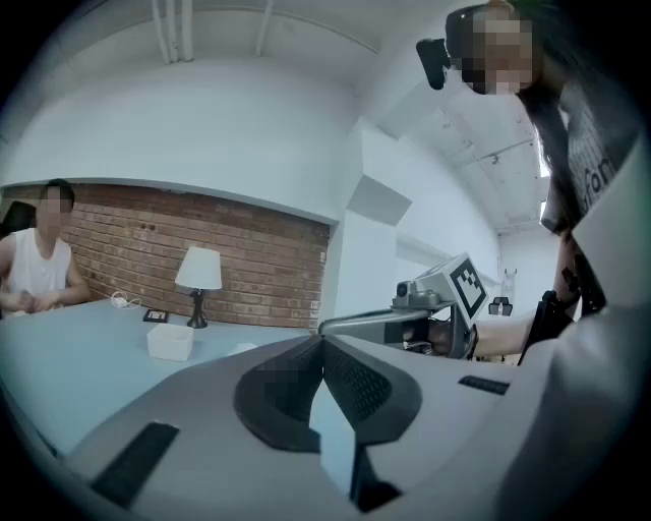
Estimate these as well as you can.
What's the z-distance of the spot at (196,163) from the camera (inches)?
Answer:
23.5 inches
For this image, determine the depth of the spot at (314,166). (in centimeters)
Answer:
87.6 centimeters
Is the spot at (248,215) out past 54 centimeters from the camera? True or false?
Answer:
true
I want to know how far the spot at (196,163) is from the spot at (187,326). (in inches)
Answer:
32.5 inches
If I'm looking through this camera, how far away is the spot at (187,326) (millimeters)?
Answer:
536 millimeters
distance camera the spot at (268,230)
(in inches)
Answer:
34.1 inches
